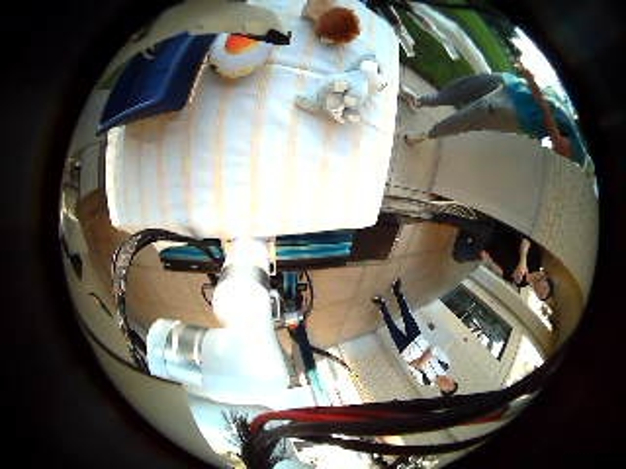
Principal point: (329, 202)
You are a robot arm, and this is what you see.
Which is farther away in this picture, point <374, 176> or the pale grey plush animal @ <343, 96>? Answer in a sentence.
Answer: From the camera's viewpoint, the farther of point <374, 176> and the pale grey plush animal @ <343, 96> is point <374, 176>.
From this vantage point, how far off is the white-clothed table @ <235, 167>? Answer in a sentence.
Answer: The z-distance from the camera to the white-clothed table @ <235, 167> is 22.2 centimeters.
Which is the more faraway one, point <212, 278> or point <337, 286>? Answer in a sentence.
Answer: Between point <212, 278> and point <337, 286>, the object deeper in the scene is point <337, 286>.
quick q: point <345, 165> farther from cam than point <229, 176>? True or false?
Answer: true
Can you tell how far point <208, 196> is from the camera? Tell me briefly.
Answer: From the lens, point <208, 196> is about 21.9 centimeters away.
Give the depth of point <216, 114> relative to the camera. Tell me briefly.
Answer: The distance from the camera to point <216, 114> is 17.6 centimeters.
